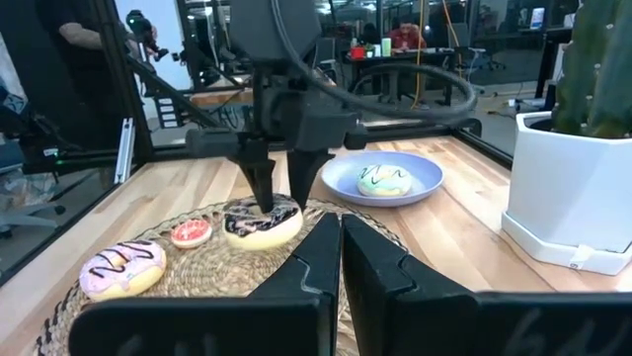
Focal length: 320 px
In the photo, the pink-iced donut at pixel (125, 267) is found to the left of the gripper.
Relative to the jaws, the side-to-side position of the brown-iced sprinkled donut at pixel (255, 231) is 6.6 cm to the left.
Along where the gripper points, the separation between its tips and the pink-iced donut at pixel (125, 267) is 17.9 cm.
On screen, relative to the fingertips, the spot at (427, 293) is lower.
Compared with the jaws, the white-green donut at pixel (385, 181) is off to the right.
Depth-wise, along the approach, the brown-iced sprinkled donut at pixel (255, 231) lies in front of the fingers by 16.5 cm.
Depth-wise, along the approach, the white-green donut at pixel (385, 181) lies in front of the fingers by 35.2 cm.
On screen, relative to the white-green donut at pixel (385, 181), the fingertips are lower.
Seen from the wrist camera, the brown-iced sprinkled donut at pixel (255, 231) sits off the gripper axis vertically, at 9.7 cm down.
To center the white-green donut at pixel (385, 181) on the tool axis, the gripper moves 9.5 cm to the right and 12.1 cm down.
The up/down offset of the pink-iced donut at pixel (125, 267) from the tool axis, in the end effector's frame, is 14.8 cm down.
